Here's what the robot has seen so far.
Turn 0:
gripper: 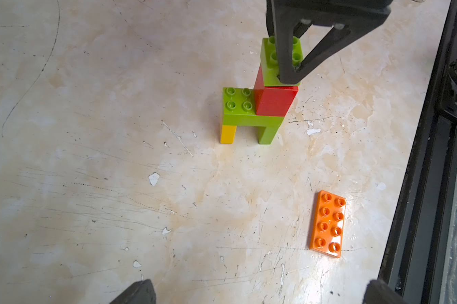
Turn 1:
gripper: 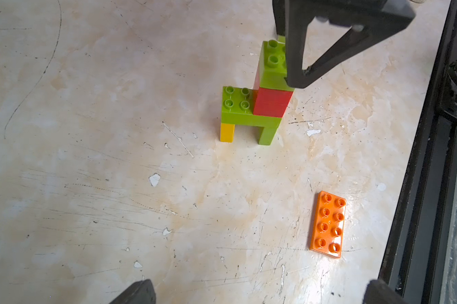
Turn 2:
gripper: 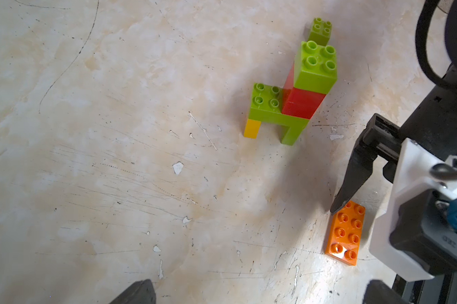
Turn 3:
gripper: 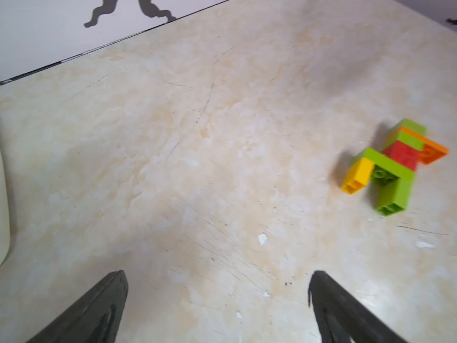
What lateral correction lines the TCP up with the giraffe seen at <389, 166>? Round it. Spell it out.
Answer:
Twenty-three centimetres right
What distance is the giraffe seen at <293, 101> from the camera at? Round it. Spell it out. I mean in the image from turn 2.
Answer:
Twenty-one centimetres
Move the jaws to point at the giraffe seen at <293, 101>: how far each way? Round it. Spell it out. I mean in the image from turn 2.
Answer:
Four centimetres right; four centimetres up
